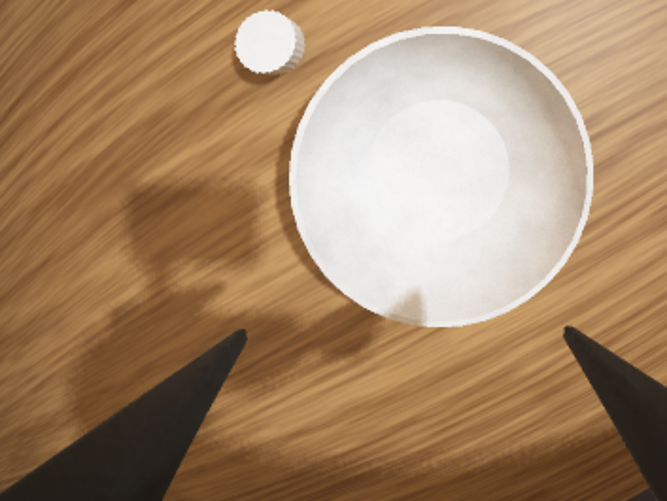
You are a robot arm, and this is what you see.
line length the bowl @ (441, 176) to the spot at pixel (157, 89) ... 16.0 cm
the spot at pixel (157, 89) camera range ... 24.8 cm
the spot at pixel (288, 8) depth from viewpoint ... 22.6 cm
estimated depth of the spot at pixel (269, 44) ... 21.3 cm
